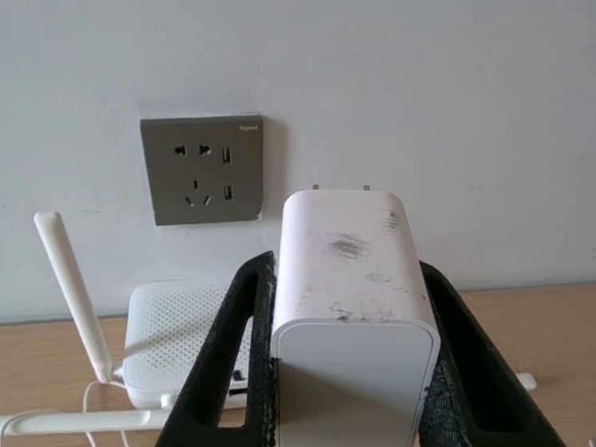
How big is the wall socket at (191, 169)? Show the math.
Physical size ~ 8.4 cm
Edge pixels: (147, 172), (263, 166)
Apparent size = sqrt((263 - 147)**2 + (172 - 166)**2) = 116 px
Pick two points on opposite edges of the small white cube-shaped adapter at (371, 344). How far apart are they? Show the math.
Physical size ~ 3.0 cm
Edge pixels: (271, 343), (439, 346)
Apparent size = sqrt((439 - 271)**2 + (346 - 343)**2) = 168 px
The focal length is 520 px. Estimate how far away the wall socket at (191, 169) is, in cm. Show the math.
Depth = focal length * physical size / apparent size = 520 * 8.4 / 116 = 37.7 cm
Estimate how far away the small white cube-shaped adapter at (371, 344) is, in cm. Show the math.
Depth = focal length * physical size / apparent size = 520 * 3.0 / 168 = 9.3 cm
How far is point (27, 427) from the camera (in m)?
0.35
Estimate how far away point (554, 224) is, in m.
0.48
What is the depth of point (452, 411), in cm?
8.5
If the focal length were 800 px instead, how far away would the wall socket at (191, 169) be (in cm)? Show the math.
Depth = focal length * physical size / apparent size = 800 * 8.4 / 116 = 57.9 cm
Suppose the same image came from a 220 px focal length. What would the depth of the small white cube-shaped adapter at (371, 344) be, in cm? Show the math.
Depth = focal length * physical size / apparent size = 220 * 3.0 / 168 = 3.9 cm
